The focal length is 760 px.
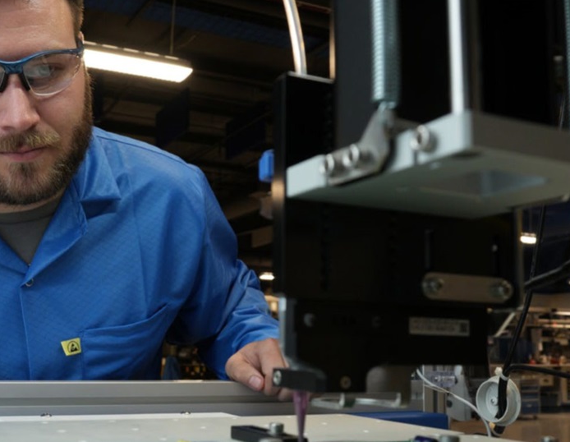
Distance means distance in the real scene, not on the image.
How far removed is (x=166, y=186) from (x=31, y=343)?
0.49m

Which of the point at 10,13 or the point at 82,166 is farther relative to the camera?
the point at 82,166

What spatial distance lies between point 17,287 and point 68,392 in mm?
355

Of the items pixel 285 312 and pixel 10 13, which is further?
pixel 10 13

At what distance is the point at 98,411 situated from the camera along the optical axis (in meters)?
1.28

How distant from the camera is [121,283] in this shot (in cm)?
164

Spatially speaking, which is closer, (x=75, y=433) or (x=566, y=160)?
(x=566, y=160)

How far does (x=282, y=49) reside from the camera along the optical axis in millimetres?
7960

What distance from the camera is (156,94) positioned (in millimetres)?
9146

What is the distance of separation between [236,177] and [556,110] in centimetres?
1158

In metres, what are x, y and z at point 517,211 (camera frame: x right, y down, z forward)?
(0.23, -0.01, 0.74)

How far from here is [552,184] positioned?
24.3 inches

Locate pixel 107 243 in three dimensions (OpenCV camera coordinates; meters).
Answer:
(-0.39, 0.05, 1.67)

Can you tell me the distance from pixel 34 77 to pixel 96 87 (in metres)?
5.82

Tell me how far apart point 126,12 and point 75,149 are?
5.56 m

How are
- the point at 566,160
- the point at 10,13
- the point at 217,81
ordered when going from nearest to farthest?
the point at 566,160 → the point at 10,13 → the point at 217,81

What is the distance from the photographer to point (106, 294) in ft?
5.31

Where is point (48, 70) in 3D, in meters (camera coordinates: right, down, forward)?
(-0.44, -0.28, 1.42)

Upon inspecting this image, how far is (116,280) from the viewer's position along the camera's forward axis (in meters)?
1.64

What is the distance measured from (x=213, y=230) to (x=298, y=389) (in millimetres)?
1188

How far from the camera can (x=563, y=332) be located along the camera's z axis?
22.8 feet

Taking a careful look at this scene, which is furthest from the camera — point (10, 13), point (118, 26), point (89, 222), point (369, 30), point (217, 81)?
point (217, 81)

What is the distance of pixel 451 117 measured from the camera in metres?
0.50
